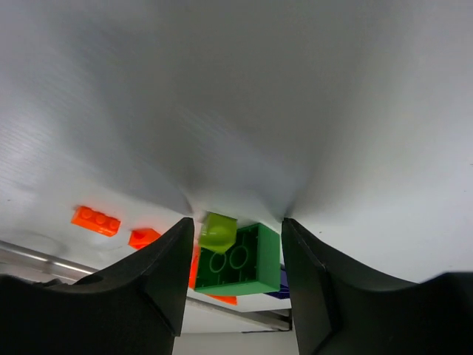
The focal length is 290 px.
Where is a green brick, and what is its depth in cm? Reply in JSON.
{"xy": [217, 237], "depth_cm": 14.7}
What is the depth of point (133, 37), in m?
0.073
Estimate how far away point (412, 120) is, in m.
0.088
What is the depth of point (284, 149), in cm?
10.4
